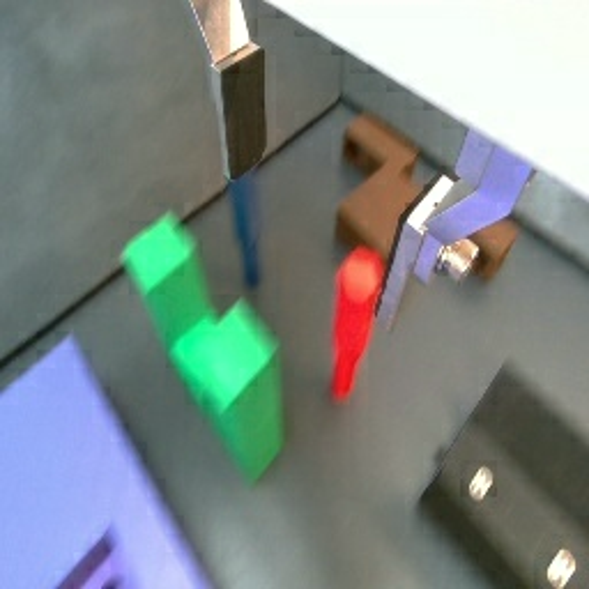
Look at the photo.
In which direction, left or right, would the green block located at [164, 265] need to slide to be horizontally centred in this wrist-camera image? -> right
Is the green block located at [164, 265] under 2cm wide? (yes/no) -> No
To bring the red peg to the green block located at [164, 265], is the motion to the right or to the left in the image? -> left
